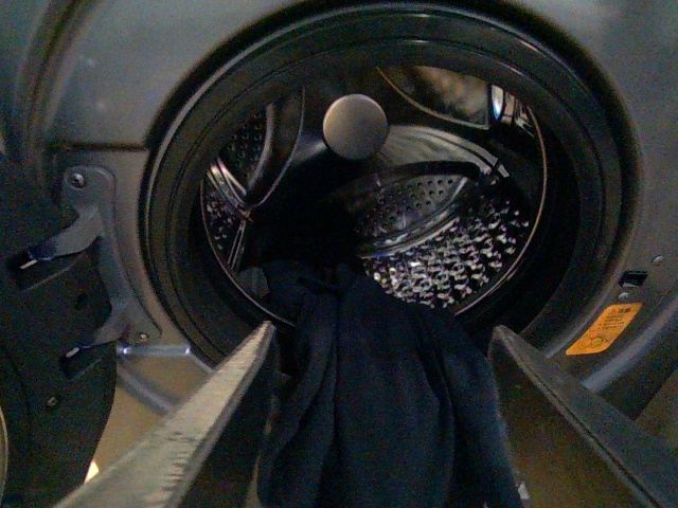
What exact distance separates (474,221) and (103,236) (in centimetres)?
61.8

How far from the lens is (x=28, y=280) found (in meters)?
0.26

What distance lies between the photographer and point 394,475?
401 millimetres

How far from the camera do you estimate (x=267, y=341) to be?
0.289 ft

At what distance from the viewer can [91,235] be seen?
0.29 m

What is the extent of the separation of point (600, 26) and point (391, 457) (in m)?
0.38

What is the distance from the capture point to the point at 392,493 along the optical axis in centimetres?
39.9

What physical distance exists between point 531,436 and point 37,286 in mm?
288

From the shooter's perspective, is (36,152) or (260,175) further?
(260,175)

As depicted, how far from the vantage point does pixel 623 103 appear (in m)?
0.27

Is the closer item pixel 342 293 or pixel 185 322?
pixel 185 322

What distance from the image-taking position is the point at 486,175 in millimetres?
777

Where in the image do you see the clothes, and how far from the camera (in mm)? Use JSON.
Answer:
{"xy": [381, 402], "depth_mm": 412}

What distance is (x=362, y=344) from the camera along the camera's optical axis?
0.45m

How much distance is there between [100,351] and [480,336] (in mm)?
370

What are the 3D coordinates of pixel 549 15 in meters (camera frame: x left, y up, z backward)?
(-0.123, 0.143, -0.243)

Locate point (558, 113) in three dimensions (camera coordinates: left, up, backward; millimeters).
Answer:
(-147, 98, -279)
